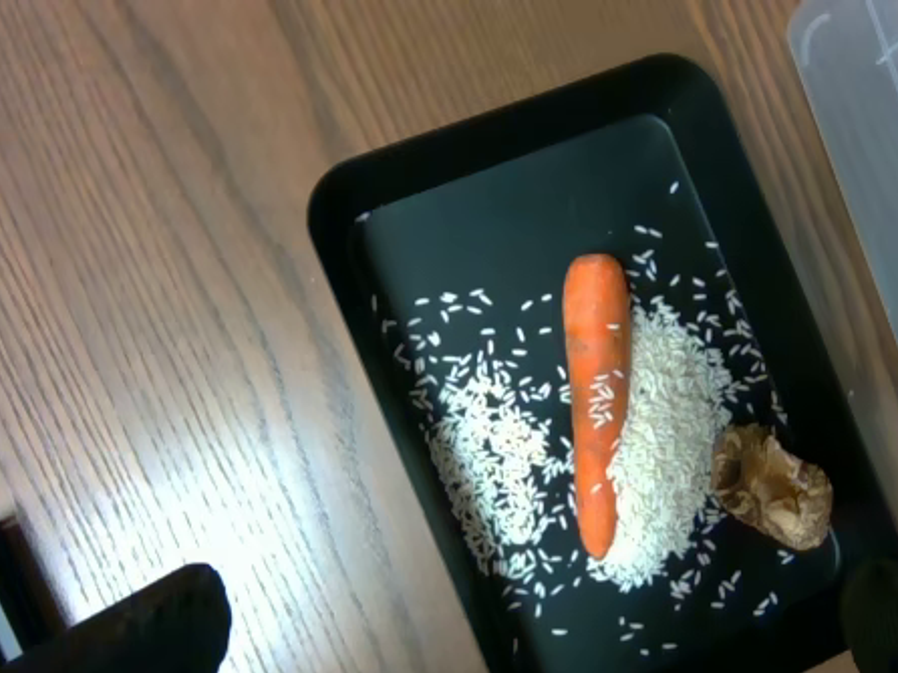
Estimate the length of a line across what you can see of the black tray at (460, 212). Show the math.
Physical size ≈ 19.7 cm
Opposite edges: (413, 486), (813, 322)
Size in the image = √((813 − 413)² + (486 − 322)²) = 432 px
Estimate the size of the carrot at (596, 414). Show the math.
Physical size ≈ 13.8 cm
Opposite edges: (596, 254), (596, 557)
Size in the image = 557 − 254 = 303 px
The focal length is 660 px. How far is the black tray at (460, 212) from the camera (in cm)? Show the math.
Distance = focal length × physical size ÷ size in the image = 660 × 19.7 ÷ 432 = 30.1 cm
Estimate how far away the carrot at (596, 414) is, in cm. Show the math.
Distance = focal length × physical size ÷ size in the image = 660 × 13.8 ÷ 303 = 30.1 cm
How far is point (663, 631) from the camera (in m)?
0.311
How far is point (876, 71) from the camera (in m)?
0.281
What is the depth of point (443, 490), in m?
0.302
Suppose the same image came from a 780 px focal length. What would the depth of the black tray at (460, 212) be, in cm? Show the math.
Distance = focal length × physical size ÷ size in the image = 780 × 19.7 ÷ 432 = 35.6 cm
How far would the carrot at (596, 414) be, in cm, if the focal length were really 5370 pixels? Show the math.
Distance = focal length × physical size ÷ size in the image = 5370 × 13.8 ÷ 303 = 244.6 cm
